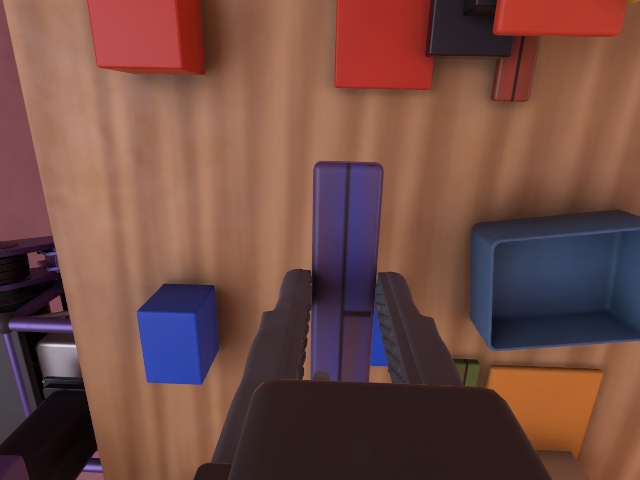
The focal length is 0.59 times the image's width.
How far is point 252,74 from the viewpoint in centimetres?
30.8

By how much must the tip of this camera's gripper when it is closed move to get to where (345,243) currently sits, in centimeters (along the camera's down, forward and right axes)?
(-1.9, -0.8, 0.0)

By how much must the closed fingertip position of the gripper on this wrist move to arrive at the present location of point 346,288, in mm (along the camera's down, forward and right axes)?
(0, -1, 1)

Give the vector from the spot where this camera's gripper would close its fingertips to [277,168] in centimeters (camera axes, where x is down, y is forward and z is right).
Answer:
(-8.2, 16.4, -4.7)

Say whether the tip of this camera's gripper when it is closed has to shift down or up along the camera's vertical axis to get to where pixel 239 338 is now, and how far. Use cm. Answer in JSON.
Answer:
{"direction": "down", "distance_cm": 7.8}

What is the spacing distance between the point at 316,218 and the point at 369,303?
0.146ft

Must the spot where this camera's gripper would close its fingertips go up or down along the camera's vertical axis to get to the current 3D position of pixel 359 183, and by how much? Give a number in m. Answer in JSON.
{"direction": "up", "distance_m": 0.043}

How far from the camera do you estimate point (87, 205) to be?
1.140 feet

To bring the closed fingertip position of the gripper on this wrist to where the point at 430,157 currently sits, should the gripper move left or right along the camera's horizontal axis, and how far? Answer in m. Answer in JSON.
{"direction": "right", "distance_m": 0.082}

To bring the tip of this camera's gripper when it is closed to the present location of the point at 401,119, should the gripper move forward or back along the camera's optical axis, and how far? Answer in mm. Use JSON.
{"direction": "forward", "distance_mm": 147}

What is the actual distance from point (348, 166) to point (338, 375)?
0.097 meters

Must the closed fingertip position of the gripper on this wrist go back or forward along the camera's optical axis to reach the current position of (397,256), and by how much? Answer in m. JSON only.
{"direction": "forward", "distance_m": 0.186}

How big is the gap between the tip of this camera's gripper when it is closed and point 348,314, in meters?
0.012

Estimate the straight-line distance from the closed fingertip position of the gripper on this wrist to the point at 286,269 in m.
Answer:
0.198

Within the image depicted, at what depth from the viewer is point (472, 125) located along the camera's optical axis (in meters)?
0.314

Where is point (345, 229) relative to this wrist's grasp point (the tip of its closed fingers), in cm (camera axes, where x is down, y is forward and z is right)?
(-2.5, -1.0, 0.0)

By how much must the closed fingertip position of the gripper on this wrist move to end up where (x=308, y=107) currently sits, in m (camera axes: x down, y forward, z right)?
(-0.129, 0.147, -0.020)

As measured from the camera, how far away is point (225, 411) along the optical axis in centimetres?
41.7

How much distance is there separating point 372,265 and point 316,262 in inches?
0.93

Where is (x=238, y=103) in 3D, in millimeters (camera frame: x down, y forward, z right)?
(-111, 315, -66)
